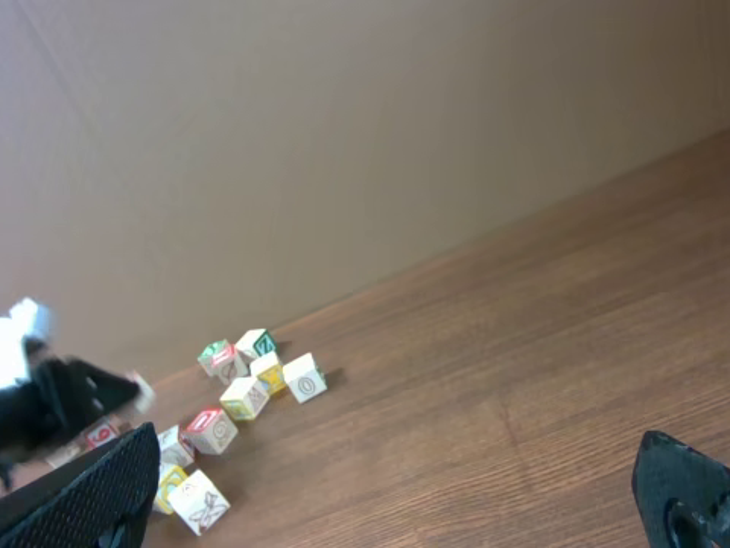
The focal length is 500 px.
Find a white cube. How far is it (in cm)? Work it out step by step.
Location: (301, 373)
Edges: (294, 361), (314, 395)
Span in the image = sqrt((314 - 294)**2 + (395 - 361)**2) = 39 px
True span ~ 3.7 cm
Depth = focal length * true span / span in the image = 500 * 3.7 / 39 = 47.4 cm
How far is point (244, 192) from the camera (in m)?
0.584
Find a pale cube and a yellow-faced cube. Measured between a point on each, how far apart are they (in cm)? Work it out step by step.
Pale cube: at (244, 398), depth ~ 47.2 cm
Yellow-faced cube: at (268, 366), depth ~ 49.7 cm
Offset across the image ~ 3.1 cm
Depth offset = 49.7 - 47.2 = 2.5 cm
Distance = sqrt(offset across the image**2 + depth offset**2) = sqrt(3.1**2 + 2.5**2) = 4.0 cm
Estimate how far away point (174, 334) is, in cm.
64.4
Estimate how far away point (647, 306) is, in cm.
38.6
